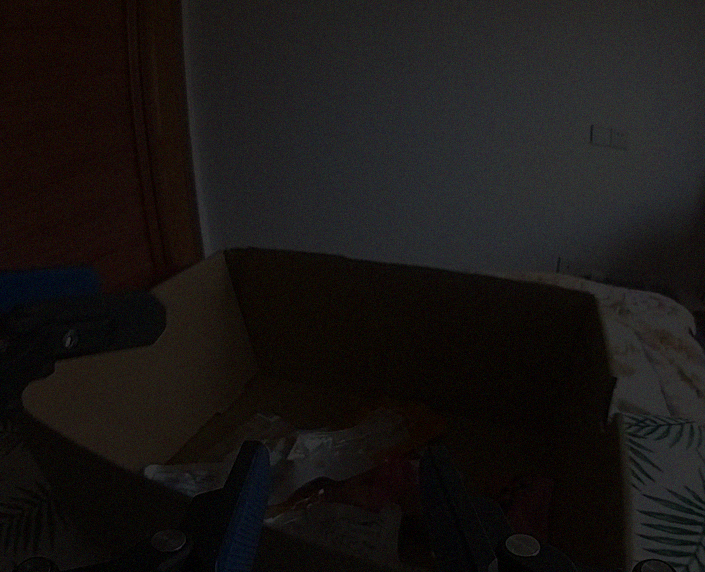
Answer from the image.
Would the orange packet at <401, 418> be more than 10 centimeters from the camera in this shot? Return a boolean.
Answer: true
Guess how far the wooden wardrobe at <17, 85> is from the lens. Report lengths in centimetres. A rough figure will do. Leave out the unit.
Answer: 73
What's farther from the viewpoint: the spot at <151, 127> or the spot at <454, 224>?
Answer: spot at <454, 224>
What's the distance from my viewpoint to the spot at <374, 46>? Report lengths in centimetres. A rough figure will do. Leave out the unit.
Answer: 180
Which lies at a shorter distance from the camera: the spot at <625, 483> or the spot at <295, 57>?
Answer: spot at <625, 483>
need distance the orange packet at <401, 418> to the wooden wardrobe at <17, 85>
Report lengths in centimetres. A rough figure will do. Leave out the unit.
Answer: 100
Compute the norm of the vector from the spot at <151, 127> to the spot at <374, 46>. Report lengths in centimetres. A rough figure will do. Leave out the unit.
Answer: 107
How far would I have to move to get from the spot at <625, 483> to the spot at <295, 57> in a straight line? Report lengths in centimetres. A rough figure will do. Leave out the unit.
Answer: 212
